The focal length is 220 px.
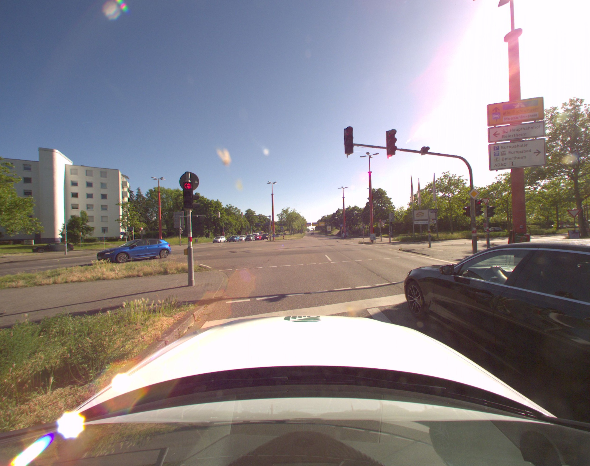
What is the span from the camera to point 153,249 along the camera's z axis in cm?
1525

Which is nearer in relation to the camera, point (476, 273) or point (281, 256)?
point (476, 273)

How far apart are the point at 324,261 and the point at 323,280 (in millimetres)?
4577

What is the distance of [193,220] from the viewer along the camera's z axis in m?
61.8

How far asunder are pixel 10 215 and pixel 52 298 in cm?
5057

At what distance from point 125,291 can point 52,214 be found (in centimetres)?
6405

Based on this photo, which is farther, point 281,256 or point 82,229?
point 82,229

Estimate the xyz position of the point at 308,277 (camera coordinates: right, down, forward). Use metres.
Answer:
(0.32, 1.59, 7.81)

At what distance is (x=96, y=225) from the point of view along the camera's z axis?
5463 cm

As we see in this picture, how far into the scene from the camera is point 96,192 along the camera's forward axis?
180 feet

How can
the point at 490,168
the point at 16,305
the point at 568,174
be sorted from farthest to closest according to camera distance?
1. the point at 568,174
2. the point at 490,168
3. the point at 16,305

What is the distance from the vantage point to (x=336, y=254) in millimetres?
15265

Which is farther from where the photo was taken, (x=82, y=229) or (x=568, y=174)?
(x=82, y=229)

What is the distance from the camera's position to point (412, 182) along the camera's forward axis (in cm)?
3454

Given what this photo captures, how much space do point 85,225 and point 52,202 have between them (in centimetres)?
1212

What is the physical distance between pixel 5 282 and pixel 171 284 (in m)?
6.78

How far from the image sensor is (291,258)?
44.6 feet

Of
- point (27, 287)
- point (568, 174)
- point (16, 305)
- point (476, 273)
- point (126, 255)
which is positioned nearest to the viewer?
point (476, 273)

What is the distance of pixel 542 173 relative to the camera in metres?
22.6

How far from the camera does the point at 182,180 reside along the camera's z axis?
22.9ft

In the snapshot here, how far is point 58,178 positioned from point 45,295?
64.5m

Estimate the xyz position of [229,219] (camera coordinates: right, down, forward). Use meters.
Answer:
(-24.42, -4.16, 76.91)

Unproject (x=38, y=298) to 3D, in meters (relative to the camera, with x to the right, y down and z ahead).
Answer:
(-7.02, 1.78, 5.93)
